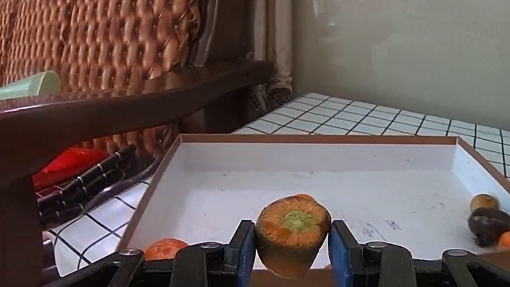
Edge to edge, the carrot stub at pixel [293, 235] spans 0.027 m.
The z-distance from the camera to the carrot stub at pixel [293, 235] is 0.133 m.
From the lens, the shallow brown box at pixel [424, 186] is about 0.387 m away.
